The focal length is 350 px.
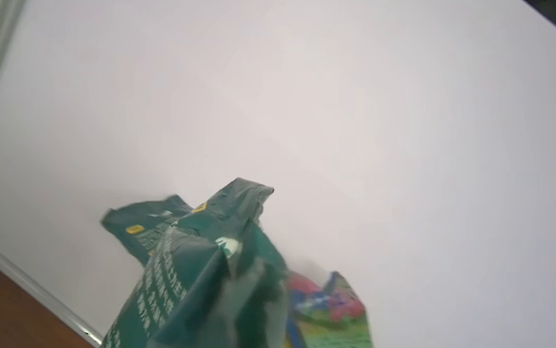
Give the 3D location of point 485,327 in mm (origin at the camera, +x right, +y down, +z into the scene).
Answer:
(346, 248, 663)

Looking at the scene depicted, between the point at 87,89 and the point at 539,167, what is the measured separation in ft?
2.488

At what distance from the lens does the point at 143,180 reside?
24.36 inches

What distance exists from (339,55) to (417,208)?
26.8 cm

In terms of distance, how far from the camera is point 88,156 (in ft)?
2.010

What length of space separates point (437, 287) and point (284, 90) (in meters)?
0.410

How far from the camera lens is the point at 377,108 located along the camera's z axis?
62.0cm

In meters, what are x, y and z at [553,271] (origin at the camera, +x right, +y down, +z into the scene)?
(0.437, 0.152, 0.656)

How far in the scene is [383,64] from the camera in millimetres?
612

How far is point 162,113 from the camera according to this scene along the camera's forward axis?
607mm

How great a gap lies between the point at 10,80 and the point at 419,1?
71.3 centimetres

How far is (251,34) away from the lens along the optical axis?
59.9cm

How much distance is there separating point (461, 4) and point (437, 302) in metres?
0.447

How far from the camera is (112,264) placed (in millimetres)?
637

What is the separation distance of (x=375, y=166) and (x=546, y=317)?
0.369 m

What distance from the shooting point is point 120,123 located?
0.607m

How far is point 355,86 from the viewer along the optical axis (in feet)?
2.014

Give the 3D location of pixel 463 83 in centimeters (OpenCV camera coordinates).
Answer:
(27.8, -12.7, 62.1)
